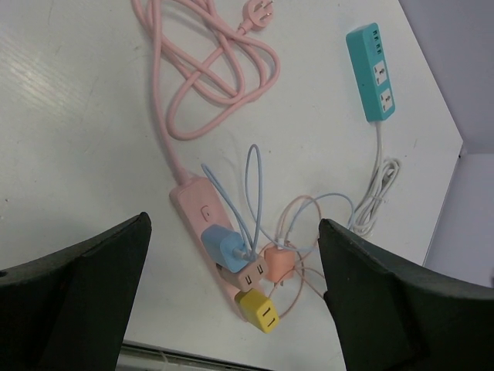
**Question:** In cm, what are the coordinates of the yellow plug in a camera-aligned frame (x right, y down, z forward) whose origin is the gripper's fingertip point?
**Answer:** (2.0, 12.1, 19.6)

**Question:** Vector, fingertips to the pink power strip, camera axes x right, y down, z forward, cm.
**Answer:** (-4.8, -0.2, 18.2)

